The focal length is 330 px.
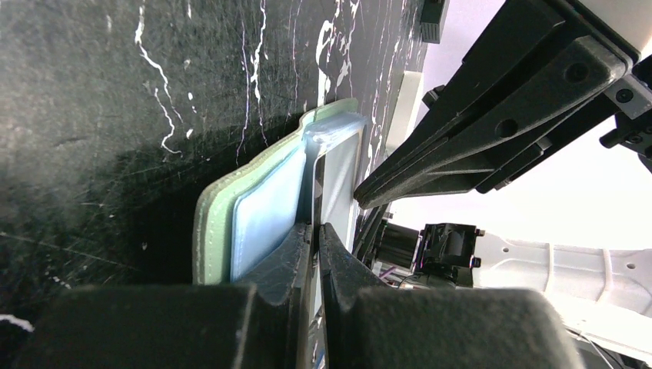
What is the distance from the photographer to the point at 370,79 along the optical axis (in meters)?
0.251

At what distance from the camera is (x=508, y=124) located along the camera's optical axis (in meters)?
0.152

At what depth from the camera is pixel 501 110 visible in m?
0.148

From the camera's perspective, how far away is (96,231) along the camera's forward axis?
0.215 ft

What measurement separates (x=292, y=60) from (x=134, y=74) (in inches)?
2.84

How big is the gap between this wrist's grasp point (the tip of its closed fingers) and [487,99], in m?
0.104

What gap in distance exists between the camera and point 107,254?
69mm

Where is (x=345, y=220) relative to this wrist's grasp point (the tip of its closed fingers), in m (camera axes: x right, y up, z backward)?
(0.016, 0.000, -0.035)

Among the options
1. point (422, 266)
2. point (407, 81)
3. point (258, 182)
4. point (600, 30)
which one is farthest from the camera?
point (422, 266)

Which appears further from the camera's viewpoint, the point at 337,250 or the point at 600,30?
the point at 600,30

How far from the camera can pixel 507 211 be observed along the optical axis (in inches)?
27.90

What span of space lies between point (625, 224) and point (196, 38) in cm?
83.7

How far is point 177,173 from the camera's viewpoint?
83 millimetres

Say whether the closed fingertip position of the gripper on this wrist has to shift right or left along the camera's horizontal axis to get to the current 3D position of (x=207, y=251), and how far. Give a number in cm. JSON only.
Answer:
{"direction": "left", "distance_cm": 2.5}

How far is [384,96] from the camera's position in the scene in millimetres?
323

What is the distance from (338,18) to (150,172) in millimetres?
125

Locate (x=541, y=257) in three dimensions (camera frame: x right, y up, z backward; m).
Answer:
(0.272, -0.086, -0.403)

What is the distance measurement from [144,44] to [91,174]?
0.091 feet

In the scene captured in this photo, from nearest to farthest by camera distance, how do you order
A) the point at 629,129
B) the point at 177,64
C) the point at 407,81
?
1. the point at 177,64
2. the point at 629,129
3. the point at 407,81

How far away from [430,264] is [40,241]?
1.522ft

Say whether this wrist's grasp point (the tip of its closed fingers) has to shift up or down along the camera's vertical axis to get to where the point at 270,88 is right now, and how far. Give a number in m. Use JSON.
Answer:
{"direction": "up", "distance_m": 0.052}

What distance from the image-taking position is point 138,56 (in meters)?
0.065

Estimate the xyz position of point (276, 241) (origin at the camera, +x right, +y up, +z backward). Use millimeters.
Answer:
(-15, -19, -115)

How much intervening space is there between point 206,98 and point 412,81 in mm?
371

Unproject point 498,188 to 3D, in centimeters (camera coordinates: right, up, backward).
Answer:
(11.2, -0.1, -20.8)

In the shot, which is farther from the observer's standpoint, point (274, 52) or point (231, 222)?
point (274, 52)

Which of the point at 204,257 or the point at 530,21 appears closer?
the point at 204,257
